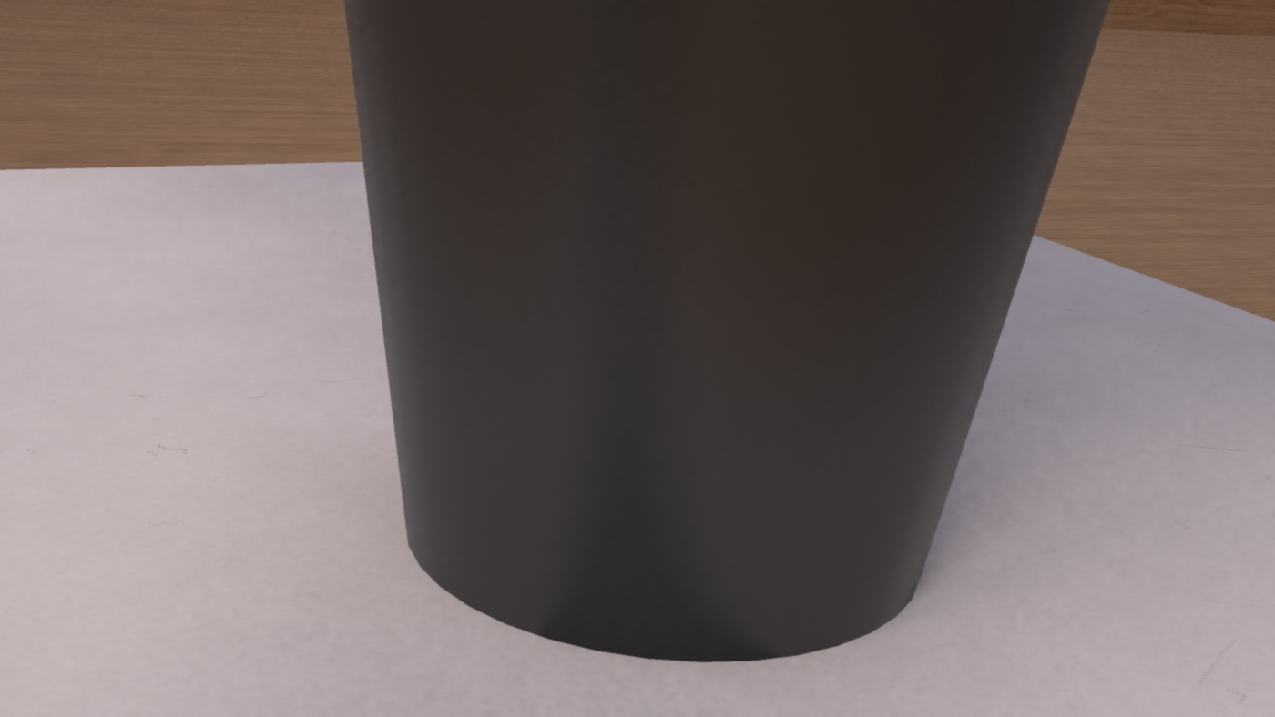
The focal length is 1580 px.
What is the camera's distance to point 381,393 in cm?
20.9

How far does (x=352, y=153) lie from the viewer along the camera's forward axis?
1756 millimetres

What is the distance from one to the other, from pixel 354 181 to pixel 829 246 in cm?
21.2

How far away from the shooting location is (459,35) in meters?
0.13

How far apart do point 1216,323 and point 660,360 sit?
176 mm

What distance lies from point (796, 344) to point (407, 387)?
0.132 feet

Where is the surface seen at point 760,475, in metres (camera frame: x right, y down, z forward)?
(0.011, 0.010, 0.139)

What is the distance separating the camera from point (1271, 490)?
0.666ft

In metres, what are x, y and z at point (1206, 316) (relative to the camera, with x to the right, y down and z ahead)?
(0.102, -0.008, 0.283)

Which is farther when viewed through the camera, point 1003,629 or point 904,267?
point 1003,629

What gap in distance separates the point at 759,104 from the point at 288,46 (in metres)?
2.47

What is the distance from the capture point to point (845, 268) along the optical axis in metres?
0.13

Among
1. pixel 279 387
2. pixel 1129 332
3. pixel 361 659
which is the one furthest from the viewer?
pixel 1129 332

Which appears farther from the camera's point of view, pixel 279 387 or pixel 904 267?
pixel 279 387

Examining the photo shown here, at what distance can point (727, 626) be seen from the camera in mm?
146

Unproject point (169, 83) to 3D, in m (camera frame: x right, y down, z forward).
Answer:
(-0.614, -0.362, 2.080)

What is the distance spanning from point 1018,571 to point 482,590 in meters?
0.06

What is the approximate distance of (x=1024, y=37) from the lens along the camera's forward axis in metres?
0.13

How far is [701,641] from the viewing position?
0.15 m

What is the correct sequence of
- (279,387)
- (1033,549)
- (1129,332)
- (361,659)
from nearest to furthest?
(361,659) < (1033,549) < (279,387) < (1129,332)

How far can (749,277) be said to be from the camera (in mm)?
130

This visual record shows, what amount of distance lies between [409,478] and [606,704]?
0.03 metres

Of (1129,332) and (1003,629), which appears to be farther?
(1129,332)
